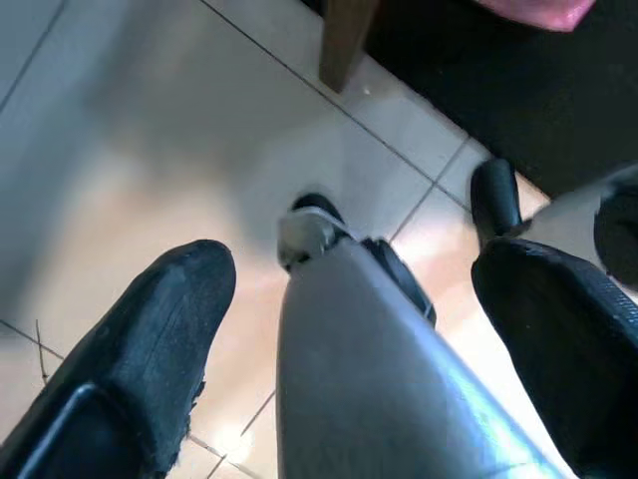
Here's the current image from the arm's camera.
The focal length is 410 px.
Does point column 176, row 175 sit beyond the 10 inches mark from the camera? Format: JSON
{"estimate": true}

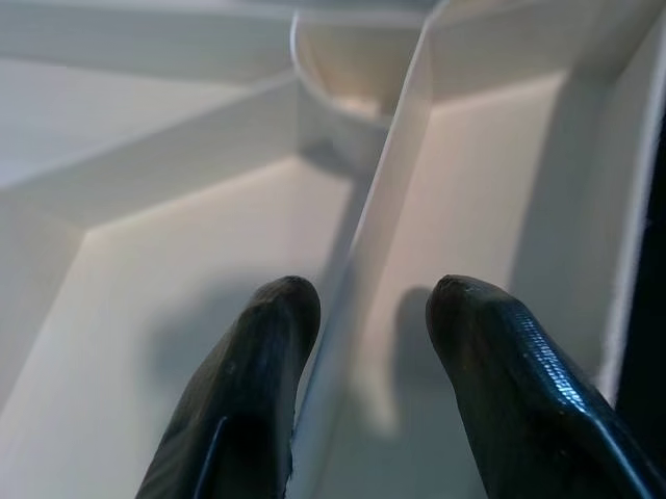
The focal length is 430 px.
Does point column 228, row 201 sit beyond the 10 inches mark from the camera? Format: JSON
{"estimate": false}

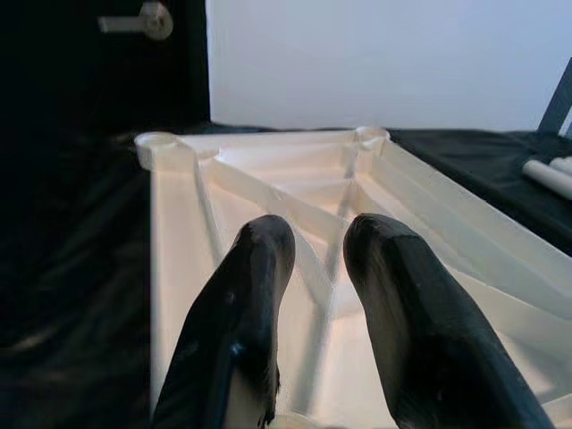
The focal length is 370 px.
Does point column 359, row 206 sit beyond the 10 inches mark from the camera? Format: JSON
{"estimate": true}

